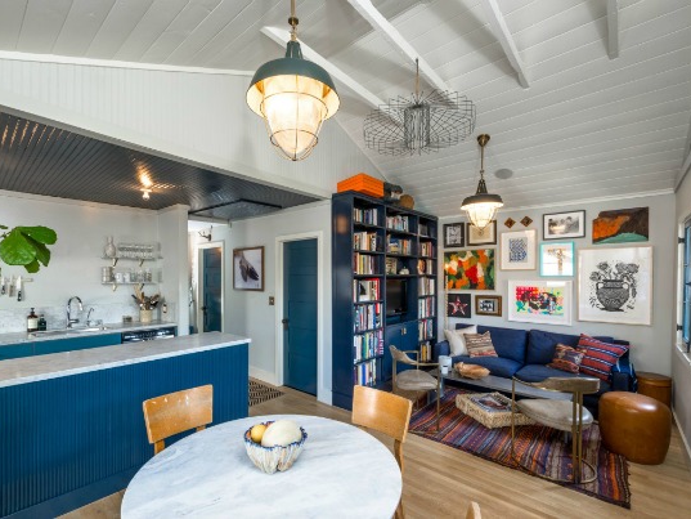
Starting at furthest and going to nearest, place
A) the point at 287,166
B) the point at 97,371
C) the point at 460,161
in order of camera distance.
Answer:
the point at 460,161 > the point at 287,166 > the point at 97,371

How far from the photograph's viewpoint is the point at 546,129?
3550 mm

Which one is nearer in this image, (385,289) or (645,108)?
(645,108)

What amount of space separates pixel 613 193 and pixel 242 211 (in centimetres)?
444

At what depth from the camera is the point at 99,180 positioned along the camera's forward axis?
337cm

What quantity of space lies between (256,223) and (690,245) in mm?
4591

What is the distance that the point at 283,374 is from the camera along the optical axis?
4.71 metres

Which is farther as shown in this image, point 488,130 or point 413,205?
point 413,205

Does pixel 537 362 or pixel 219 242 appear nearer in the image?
pixel 537 362

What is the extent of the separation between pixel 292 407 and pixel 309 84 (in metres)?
3.47

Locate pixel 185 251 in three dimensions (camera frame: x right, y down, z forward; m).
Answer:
(-2.02, -0.10, 4.51)

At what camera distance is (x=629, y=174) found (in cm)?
386

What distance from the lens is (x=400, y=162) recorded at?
4.51 m

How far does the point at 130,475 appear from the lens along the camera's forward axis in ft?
8.04

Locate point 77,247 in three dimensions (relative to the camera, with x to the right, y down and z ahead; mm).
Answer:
(-3186, -139, 4191)

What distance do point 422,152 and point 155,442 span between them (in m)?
3.76

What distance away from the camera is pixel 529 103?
10.9 feet

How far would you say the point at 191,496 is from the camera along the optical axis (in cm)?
121

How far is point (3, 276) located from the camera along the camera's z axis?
3.66m

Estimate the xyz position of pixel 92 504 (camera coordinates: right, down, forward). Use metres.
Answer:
(-1.64, 1.57, 2.28)

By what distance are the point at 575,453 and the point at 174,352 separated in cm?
295

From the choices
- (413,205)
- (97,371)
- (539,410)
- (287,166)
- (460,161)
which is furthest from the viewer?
(413,205)

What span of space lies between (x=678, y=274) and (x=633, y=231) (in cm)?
65
